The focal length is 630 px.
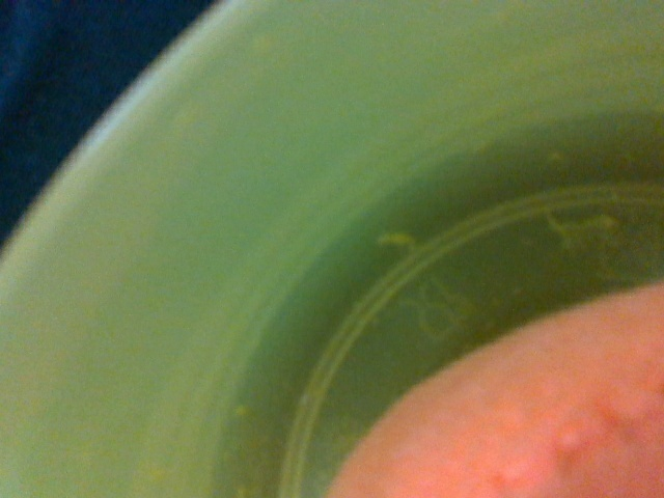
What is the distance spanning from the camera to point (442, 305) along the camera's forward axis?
0.254ft

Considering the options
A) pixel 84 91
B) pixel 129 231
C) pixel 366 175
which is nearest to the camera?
pixel 129 231

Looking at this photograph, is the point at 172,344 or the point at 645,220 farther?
the point at 645,220

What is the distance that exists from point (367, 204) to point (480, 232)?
0.018 m

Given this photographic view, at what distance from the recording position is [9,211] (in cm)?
8.0

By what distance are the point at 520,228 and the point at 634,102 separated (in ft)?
0.061

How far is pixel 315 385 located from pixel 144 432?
28 millimetres

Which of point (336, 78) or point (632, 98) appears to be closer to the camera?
point (336, 78)

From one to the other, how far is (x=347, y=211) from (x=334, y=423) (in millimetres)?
29

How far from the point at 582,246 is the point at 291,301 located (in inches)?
1.42

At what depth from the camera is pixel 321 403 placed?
0.078 m

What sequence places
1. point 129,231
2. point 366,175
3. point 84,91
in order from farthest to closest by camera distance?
point 84,91, point 366,175, point 129,231

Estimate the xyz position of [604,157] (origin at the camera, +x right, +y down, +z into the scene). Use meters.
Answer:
(0.031, -0.011, 0.073)

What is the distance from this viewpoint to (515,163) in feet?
0.236

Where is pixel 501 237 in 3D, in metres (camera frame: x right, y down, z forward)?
(0.020, -0.002, 0.077)

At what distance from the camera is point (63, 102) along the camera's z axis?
3.15 inches

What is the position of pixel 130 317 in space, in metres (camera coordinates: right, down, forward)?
(-0.014, 0.005, 0.043)

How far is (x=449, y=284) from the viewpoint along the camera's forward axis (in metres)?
0.077

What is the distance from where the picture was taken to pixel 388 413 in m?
0.077

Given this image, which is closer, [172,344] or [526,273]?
[172,344]

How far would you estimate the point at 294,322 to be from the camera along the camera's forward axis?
7.2 cm

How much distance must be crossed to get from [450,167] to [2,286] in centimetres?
4.8

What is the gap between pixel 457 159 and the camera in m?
0.068
